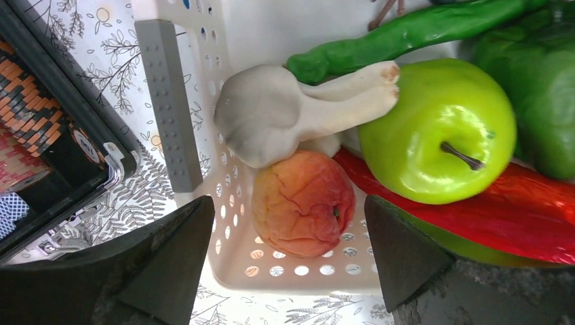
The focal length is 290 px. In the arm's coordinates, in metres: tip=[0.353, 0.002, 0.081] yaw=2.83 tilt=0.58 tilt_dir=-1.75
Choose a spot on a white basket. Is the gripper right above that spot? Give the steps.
White basket: at (248, 33)
Spot straight below the gripper: (289, 200)
Offset right in the image ≈ -0.033 m
Offset up in the image ≈ 0.089 m
Image right, in the arm's axes = (cos(yaw), sin(yaw)) = (cos(2.83), sin(2.83)) = (-0.952, 0.307)
Image up, in the arm's axes = (-sin(yaw), cos(yaw)) = (-0.307, -0.952)
Move = offset right · image right + offset up · image up = -0.033 · (-0.952, 0.307) + 0.089 · (-0.307, -0.952) = (0.004, -0.095) m
Goal = tip + move = (0.353, 0.002) + (0.004, -0.095) = (0.357, -0.093) m
Length of the move = √(0.004² + (-0.095)²) = 0.095 m
Lined up (within 0.02 m)? 0.095 ≥ 0.02, so no
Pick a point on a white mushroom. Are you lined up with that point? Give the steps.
White mushroom: at (276, 113)
Spot straight below the gripper: (289, 200)
Offset right in the image ≈ -0.010 m
Offset up in the image ≈ 0.041 m
Image right, in the arm's axes = (cos(yaw), sin(yaw)) = (cos(2.83), sin(2.83)) = (-0.952, 0.307)
Image up, in the arm's axes = (-sin(yaw), cos(yaw)) = (-0.307, -0.952)
Move = offset right · image right + offset up · image up = -0.010 · (-0.952, 0.307) + 0.041 · (-0.307, -0.952) = (-0.003, -0.042) m
Goal = tip + move = (0.353, 0.002) + (-0.003, -0.042) = (0.350, -0.040) m
Length of the move = √((-0.003)² + (-0.042)²) = 0.042 m
Lined up (within 0.02 m)? 0.042 ≥ 0.02, so no
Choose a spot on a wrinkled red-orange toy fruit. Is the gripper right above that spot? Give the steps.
Wrinkled red-orange toy fruit: at (304, 196)
Spot straight below the gripper: (289, 200)
Offset right in the image ≈ 0.008 m
Offset up in the image ≈ 0.002 m
Image right, in the arm's axes = (cos(yaw), sin(yaw)) = (cos(2.83), sin(2.83)) = (-0.952, 0.307)
Image up, in the arm's axes = (-sin(yaw), cos(yaw)) = (-0.307, -0.952)
Move = offset right · image right + offset up · image up = 0.008 · (-0.952, 0.307) + 0.002 · (-0.307, -0.952) = (-0.008, 0.001) m
Goal = tip + move = (0.353, 0.002) + (-0.008, 0.001) = (0.345, 0.003) m
Length of the move = √((-0.008)² + 0.001²) = 0.008 m
Lined up (within 0.02 m)? 0.008 < 0.02, so yes
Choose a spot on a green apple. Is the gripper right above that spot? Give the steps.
Green apple: at (438, 145)
Spot straight below the gripper: (289, 200)
Offset right in the image ≈ 0.074 m
Offset up in the image ≈ 0.028 m
Image right, in the arm's axes = (cos(yaw), sin(yaw)) = (cos(2.83), sin(2.83)) = (-0.952, 0.307)
Image up, in the arm's axes = (-sin(yaw), cos(yaw)) = (-0.307, -0.952)
Move = offset right · image right + offset up · image up = 0.074 · (-0.952, 0.307) + 0.028 · (-0.307, -0.952) = (-0.079, -0.004) m
Goal = tip + move = (0.353, 0.002) + (-0.079, -0.004) = (0.274, -0.002) m
Length of the move = √((-0.079)² + (-0.004)²) = 0.079 m
Lined up (within 0.02 m)? 0.079 ≥ 0.02, so no
